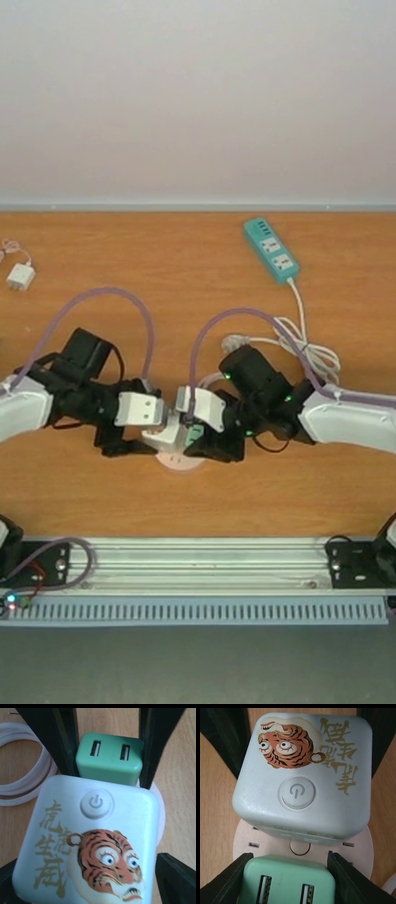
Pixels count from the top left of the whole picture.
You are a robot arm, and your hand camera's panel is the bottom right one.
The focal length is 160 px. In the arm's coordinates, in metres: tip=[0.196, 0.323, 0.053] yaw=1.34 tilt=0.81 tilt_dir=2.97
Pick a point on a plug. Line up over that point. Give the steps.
Plug: at (288, 879)
Where the gripper would land: (289, 861)
Error right in the picture ≈ 0.001 m
Error up in the picture ≈ -0.007 m
Picture right, in the arm's axes = (cos(yaw), sin(yaw)) = (cos(1.34), sin(1.34)) = (0.229, 0.973)
Picture up, in the arm's axes = (-sin(yaw), cos(yaw)) = (-0.973, 0.229)
Move = error right × picture right + error up × picture up = 0.001 × (0.229, 0.973) + (-0.007) × (-0.973, 0.229) = (0.007, -0.001) m
Goal = tip + move = (0.196, 0.323) + (0.007, -0.001) = (0.203, 0.322) m
Distance to move = √(0.007² + (-0.001)²) = 0.007 m
Already lined up (within 0.02 m)? 0.007 < 0.02, so yes
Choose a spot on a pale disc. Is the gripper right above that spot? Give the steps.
Pale disc: at (363, 851)
Where the gripper would land: (289, 861)
Error right in the picture ≈ 0.058 m
Error up in the picture ≈ 0.008 m
Picture right, in the arm's axes = (cos(yaw), sin(yaw)) = (cos(1.34), sin(1.34)) = (0.229, 0.973)
Picture up, in the arm's axes = (-sin(yaw), cos(yaw)) = (-0.973, 0.229)
Move = error right × picture right + error up × picture up = 0.058 × (0.229, 0.973) + 0.008 × (-0.973, 0.229) = (0.005, 0.058) m
Goal = tip + move = (0.196, 0.323) + (0.005, 0.058) = (0.201, 0.381) m
Distance to move = √(0.005² + 0.058²) = 0.058 m
Lined up (within 0.02 m)? 0.058 ≥ 0.02, so no
